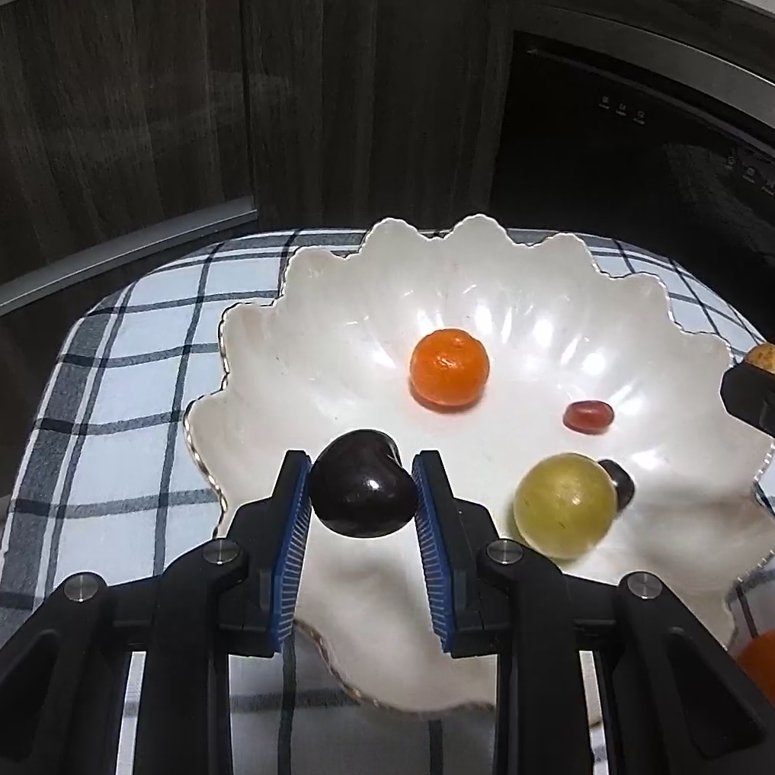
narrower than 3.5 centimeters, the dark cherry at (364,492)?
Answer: Yes
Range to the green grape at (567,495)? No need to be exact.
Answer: Roughly 17 centimeters.
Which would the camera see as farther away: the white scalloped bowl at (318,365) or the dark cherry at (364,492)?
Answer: The white scalloped bowl, I'd say.
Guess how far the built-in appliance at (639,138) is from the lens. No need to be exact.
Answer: Maybe 47 centimeters.
